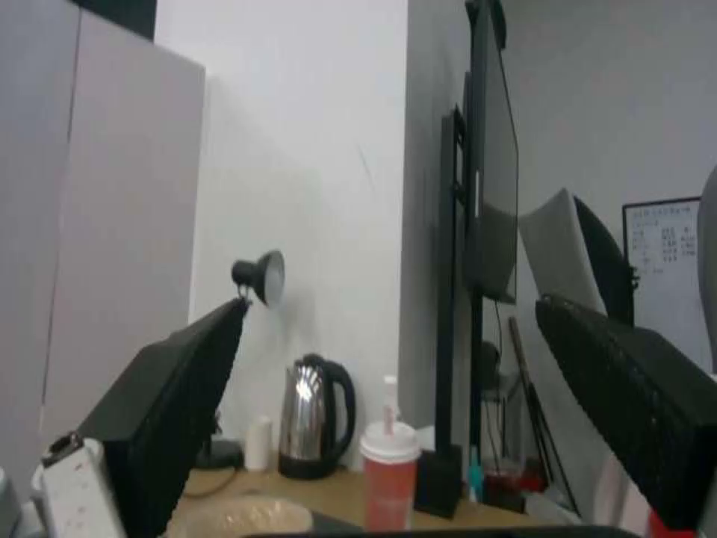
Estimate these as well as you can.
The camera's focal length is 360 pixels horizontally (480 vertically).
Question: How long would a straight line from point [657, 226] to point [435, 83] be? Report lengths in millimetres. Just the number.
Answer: 2072

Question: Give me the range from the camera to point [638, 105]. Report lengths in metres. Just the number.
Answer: 2.729

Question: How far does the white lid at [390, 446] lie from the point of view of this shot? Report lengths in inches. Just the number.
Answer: 19.7

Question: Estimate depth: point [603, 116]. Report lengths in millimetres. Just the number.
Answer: 2839

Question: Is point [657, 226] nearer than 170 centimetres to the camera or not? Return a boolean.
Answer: false

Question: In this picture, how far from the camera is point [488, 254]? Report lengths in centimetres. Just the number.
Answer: 99.6

